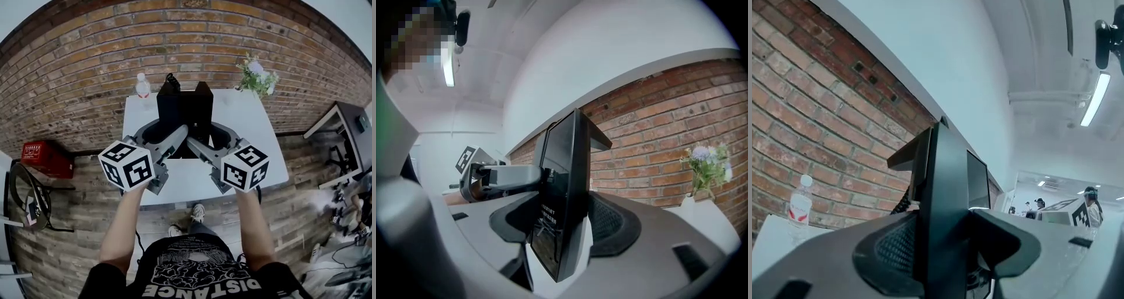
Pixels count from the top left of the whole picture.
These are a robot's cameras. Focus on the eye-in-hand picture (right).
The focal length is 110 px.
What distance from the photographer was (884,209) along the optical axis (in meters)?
0.51

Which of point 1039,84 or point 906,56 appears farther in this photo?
point 1039,84

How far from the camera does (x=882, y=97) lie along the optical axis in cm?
45.8

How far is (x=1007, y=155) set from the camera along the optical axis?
204.8 cm

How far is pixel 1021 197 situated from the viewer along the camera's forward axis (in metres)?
5.01

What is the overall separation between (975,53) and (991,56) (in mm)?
461

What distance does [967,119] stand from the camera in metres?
0.73

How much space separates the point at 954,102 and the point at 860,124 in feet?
1.54

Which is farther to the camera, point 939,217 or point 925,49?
point 925,49

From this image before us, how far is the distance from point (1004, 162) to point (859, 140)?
2162 mm

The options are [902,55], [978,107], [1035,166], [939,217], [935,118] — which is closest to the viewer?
[939,217]

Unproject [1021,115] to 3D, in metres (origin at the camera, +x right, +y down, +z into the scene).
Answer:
(1.968, -0.830, 2.293)

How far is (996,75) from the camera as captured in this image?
3.747 feet

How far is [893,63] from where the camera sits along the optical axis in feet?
1.21

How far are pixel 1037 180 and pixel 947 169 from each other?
730.3 centimetres

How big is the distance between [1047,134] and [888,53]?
11.812 ft

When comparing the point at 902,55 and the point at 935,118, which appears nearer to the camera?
the point at 902,55

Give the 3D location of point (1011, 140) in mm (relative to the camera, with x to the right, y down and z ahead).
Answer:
(1596, -222, 2245)

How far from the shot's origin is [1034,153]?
247.9cm

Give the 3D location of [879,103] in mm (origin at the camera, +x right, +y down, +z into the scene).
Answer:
(-249, -198, 456)

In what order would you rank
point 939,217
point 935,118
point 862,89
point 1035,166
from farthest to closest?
1. point 1035,166
2. point 935,118
3. point 862,89
4. point 939,217

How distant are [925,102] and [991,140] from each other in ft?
2.98

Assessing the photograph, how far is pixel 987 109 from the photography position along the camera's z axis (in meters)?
1.00
